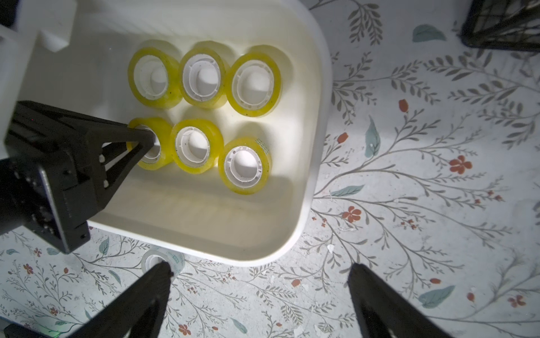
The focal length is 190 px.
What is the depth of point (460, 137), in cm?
15.0
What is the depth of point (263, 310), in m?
0.226
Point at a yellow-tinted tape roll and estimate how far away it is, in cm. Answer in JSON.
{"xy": [152, 65], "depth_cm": 18.2}
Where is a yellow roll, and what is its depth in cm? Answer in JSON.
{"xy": [244, 163], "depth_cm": 18.9}
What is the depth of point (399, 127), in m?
0.157
